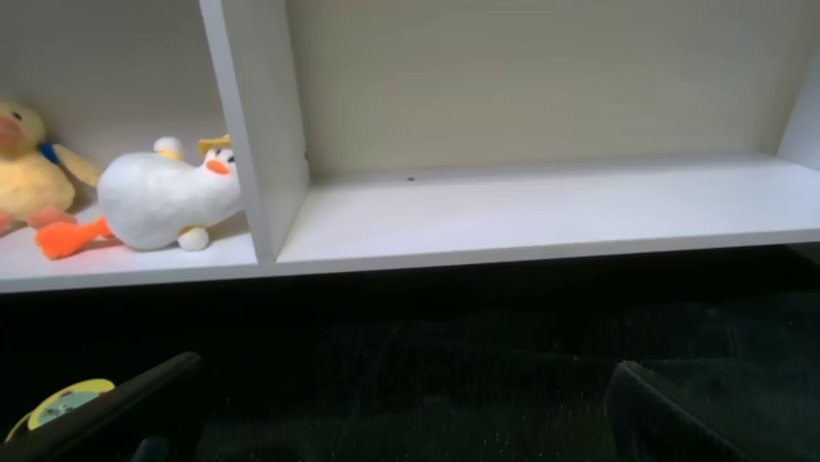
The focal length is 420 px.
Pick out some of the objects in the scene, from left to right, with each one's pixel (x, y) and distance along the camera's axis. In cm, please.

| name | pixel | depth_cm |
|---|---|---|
| yellow duck plush toy | [35, 191] | 37.8 |
| yellow green round object | [62, 402] | 30.7 |
| white duck plush toy | [146, 200] | 31.4 |

